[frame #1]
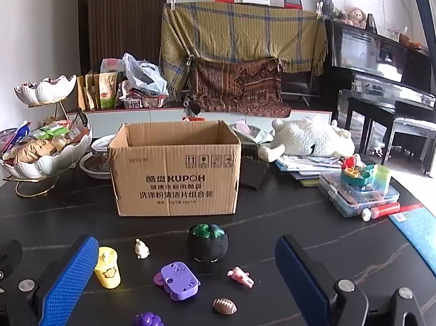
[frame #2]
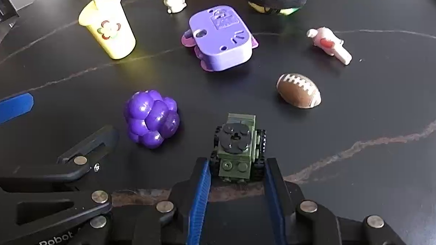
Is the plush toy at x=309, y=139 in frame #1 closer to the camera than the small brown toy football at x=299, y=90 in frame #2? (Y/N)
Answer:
N
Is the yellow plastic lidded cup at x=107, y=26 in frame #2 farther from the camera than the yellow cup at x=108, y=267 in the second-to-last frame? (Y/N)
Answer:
N
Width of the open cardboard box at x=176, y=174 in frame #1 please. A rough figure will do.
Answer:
23 cm
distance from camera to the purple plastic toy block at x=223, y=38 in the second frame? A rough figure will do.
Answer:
15 cm
